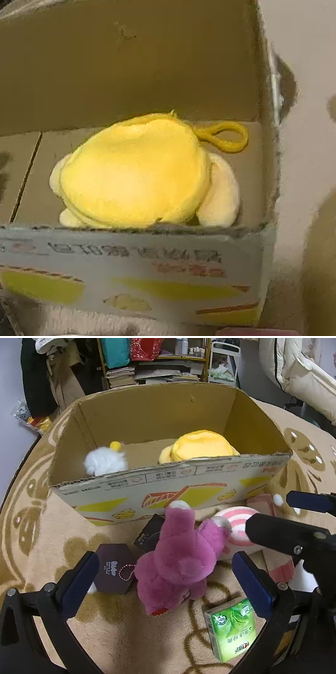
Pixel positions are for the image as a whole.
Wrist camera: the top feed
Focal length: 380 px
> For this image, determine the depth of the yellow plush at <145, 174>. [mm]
Roughly 194 millimeters from the viewpoint.
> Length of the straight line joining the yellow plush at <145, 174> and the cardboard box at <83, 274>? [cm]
6.6 centimeters
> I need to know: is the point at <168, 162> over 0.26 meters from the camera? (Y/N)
N
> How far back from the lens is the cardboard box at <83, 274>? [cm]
14.5 centimeters or so.
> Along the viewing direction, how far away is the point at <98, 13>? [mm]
Around 208 millimeters.
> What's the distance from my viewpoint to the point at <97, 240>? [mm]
About 113 millimeters.
